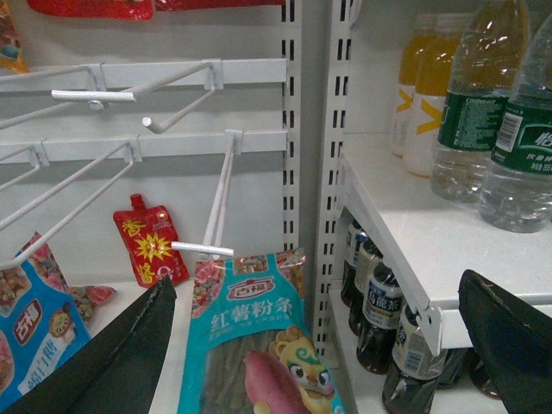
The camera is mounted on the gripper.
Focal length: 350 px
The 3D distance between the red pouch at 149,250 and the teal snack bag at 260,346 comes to 267 mm.
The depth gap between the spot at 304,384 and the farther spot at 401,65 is 63 mm.
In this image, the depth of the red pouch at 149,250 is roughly 589 mm.
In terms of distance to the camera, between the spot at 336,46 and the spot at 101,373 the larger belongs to the spot at 336,46.
